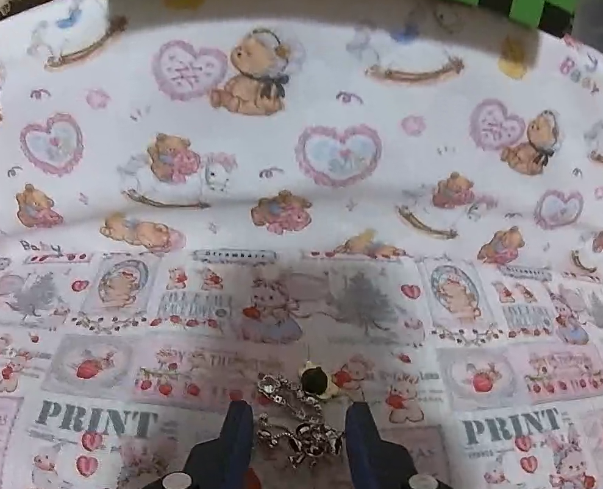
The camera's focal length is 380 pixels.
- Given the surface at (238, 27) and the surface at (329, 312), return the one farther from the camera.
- The surface at (329, 312) is farther.
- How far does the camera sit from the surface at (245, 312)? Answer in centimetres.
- Looks like 16.5cm.
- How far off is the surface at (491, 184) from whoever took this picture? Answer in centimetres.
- Approximately 16.9cm.
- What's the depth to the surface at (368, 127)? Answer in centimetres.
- About 15.1cm from the camera.
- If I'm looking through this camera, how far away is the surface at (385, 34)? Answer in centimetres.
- I'd estimate 12.5cm.
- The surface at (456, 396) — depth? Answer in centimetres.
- That's 13.9cm.
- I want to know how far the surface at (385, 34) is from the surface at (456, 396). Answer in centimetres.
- 14.9cm
